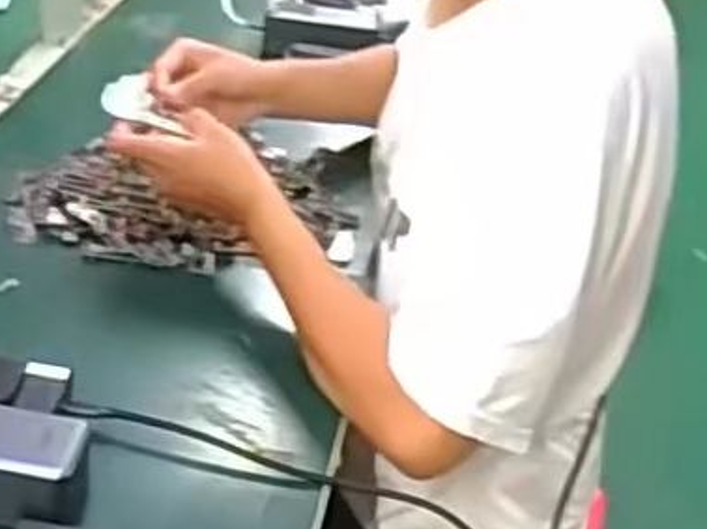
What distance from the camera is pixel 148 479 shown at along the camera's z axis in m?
0.694

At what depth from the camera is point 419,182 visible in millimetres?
834

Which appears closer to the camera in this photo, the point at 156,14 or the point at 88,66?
the point at 88,66

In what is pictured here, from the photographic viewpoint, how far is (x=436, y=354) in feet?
2.419

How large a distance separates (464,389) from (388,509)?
21.2 centimetres

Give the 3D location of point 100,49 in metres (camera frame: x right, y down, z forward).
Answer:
(-0.279, -0.237, 1.260)

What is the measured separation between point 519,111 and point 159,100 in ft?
1.018

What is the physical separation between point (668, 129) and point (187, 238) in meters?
0.384

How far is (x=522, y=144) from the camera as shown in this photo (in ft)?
2.511

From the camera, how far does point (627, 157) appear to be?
73.9 cm

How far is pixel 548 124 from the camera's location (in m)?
0.749

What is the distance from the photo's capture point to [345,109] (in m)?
1.025

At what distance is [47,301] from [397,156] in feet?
0.943

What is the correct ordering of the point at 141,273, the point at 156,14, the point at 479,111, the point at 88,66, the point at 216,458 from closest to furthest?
the point at 216,458, the point at 479,111, the point at 141,273, the point at 88,66, the point at 156,14

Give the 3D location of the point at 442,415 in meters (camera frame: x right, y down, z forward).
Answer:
(0.056, 0.096, 0.724)

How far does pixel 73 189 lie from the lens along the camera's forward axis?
94.3 centimetres

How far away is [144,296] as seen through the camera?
0.876 meters

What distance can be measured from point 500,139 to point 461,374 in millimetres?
165

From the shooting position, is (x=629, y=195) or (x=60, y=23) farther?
(x=60, y=23)

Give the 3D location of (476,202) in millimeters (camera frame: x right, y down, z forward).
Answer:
(83, -42, 791)

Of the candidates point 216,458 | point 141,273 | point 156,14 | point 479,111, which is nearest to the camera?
point 216,458

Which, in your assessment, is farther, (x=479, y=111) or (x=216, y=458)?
(x=479, y=111)

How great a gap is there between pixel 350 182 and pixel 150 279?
28.8cm
